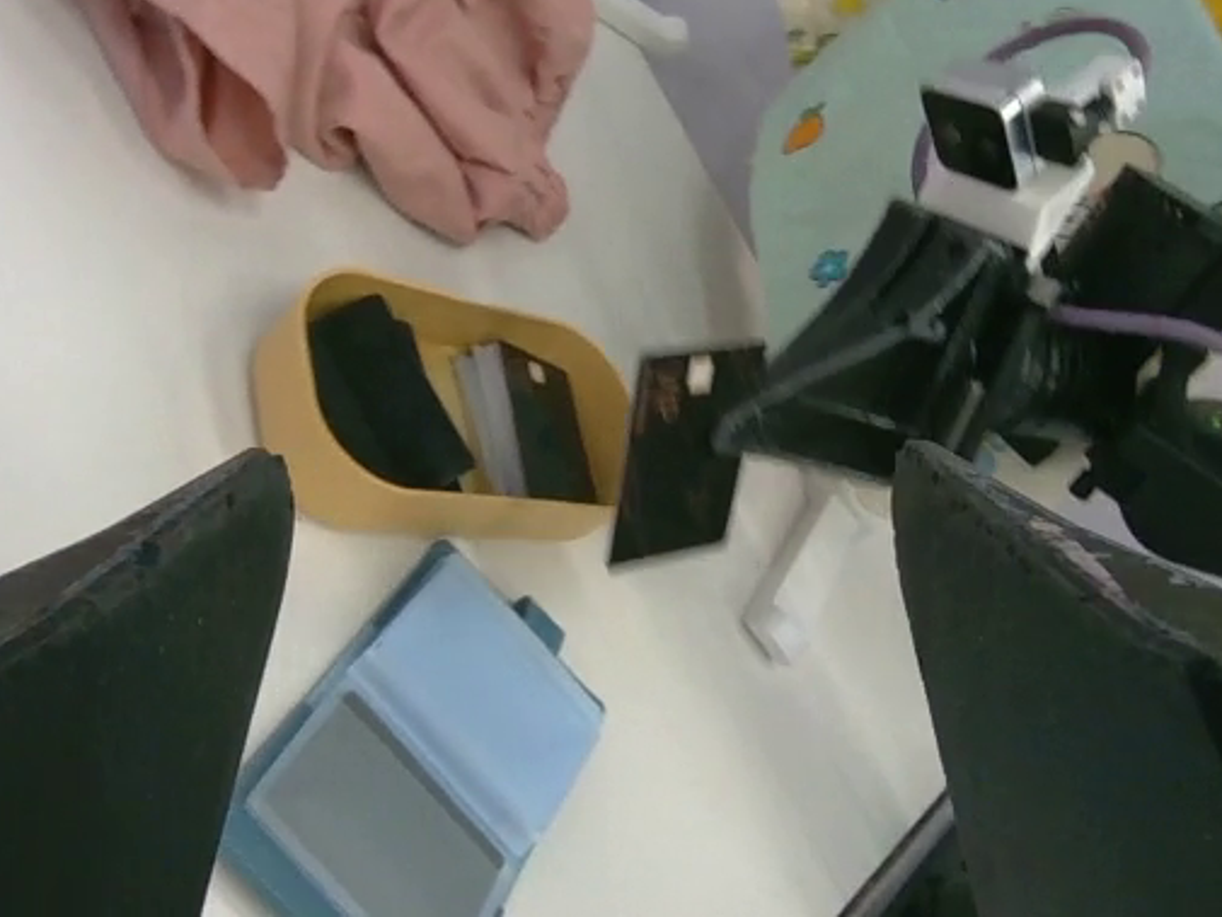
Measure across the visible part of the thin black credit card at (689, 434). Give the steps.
Actual size ≈ 7.4 cm
Edge pixels: (668, 553), (705, 350)
Size in pixels = √((705 - 668)² + (553 - 350)²) = 206 px
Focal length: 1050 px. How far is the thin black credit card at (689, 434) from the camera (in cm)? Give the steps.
Distance from the camera = focal length × actual size / size in pixels = 1050 × 7.4 / 206 = 37.7 cm
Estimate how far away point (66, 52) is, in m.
0.432
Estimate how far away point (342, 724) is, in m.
0.356
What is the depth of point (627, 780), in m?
0.444
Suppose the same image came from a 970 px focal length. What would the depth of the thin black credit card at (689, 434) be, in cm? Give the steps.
Distance from the camera = focal length × actual size / size in pixels = 970 × 7.4 / 206 = 34.8 cm
